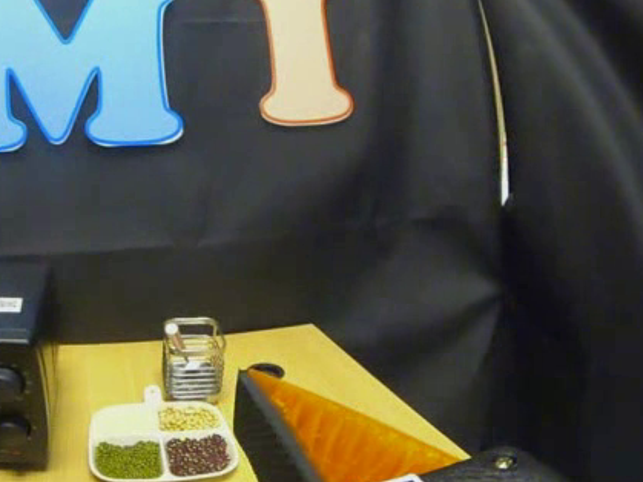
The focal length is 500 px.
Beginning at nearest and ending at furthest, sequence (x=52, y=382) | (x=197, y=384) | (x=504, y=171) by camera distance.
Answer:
(x=52, y=382), (x=197, y=384), (x=504, y=171)

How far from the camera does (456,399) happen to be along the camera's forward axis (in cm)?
103.2

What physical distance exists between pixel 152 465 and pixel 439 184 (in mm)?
678

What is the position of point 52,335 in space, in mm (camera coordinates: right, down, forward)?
(-287, 129, 482)

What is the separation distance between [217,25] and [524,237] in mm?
703

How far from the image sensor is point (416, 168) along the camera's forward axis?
85.6 centimetres

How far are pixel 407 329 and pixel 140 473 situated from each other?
0.601m

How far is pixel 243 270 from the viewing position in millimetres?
754

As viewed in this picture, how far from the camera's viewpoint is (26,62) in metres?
0.521

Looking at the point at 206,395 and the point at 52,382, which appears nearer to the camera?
the point at 52,382

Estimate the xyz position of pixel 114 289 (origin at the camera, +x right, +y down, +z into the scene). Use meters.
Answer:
(-0.293, 0.084, 0.664)

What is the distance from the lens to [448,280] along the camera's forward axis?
3.081 feet

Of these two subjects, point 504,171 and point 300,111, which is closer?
point 300,111

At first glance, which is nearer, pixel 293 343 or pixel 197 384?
pixel 197 384

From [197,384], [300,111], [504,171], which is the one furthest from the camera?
[504,171]

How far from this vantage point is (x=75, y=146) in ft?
1.924

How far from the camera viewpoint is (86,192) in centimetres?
60.9

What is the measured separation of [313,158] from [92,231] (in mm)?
357

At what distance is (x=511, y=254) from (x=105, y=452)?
2.662 feet

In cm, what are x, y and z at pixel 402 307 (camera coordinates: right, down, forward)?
(15.8, 13.8, 90.8)

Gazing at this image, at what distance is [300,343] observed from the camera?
0.799 meters

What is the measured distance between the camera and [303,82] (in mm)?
725

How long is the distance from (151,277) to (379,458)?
63.5 cm
